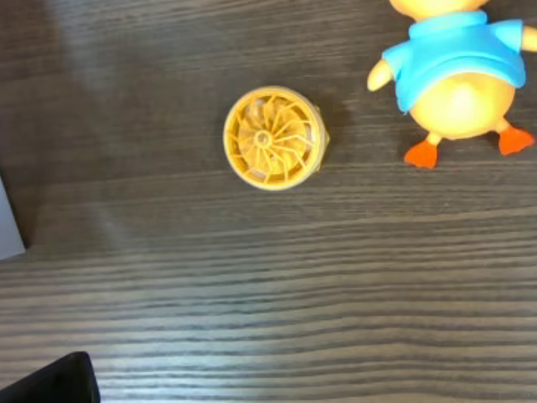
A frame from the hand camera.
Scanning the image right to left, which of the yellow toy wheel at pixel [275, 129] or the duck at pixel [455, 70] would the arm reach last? the yellow toy wheel
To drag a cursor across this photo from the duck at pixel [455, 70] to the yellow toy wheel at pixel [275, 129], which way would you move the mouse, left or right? left
